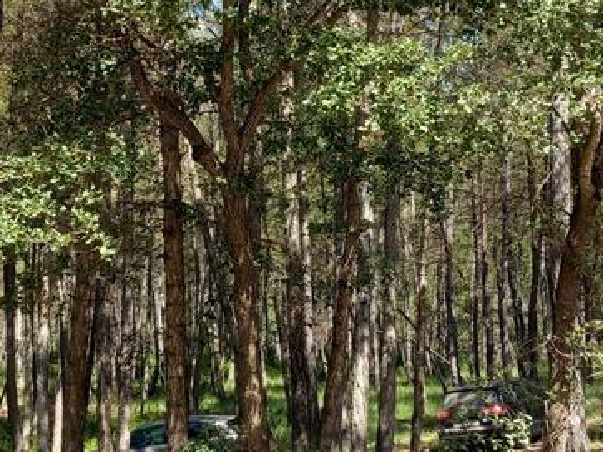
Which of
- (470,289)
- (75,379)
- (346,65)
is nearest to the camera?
(346,65)

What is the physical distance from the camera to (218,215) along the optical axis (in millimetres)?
12592

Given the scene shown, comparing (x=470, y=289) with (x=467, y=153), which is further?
(x=470, y=289)

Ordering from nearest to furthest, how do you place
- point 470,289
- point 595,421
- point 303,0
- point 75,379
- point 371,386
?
point 303,0 → point 75,379 → point 595,421 → point 371,386 → point 470,289

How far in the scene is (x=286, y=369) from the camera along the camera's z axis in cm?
2172

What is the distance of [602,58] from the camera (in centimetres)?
818

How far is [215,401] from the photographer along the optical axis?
32.5 metres

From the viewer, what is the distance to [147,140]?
1563 cm

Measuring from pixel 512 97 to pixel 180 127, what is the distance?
12.2 ft

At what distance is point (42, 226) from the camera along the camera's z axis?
30.6 feet

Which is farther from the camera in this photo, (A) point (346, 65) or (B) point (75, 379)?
(B) point (75, 379)

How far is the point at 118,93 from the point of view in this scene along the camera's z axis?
10691 millimetres

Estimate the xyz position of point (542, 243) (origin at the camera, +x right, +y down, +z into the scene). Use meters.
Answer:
(6.12, 0.44, 26.48)

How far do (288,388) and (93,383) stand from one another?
775 inches

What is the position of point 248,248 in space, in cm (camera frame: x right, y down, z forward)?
(-53, 22, 1022)

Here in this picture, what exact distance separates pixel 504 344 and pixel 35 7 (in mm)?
23565

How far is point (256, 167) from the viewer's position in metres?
11.8

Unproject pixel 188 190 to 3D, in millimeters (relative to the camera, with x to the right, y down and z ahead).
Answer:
(-2059, -649, 18728)

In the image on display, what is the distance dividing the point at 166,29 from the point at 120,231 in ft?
8.70

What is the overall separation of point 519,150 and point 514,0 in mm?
3714

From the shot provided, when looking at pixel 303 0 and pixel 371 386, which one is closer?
pixel 303 0

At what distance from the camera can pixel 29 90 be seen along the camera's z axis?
47.6ft

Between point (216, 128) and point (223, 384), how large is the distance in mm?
14330
